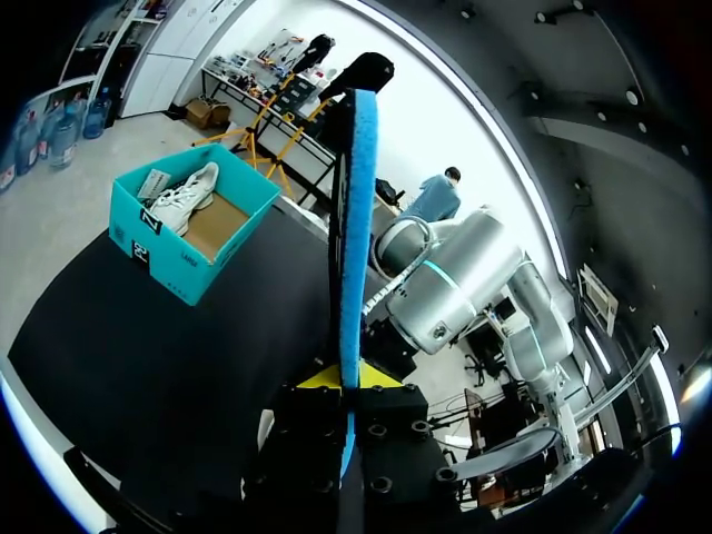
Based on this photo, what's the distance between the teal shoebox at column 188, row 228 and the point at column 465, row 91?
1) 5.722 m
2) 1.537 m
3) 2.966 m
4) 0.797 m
3
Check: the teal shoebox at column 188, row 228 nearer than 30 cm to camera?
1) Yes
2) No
2
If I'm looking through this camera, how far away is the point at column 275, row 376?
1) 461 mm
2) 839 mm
1
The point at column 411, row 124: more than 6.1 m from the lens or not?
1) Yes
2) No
2
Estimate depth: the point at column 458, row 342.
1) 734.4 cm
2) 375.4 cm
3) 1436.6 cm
2
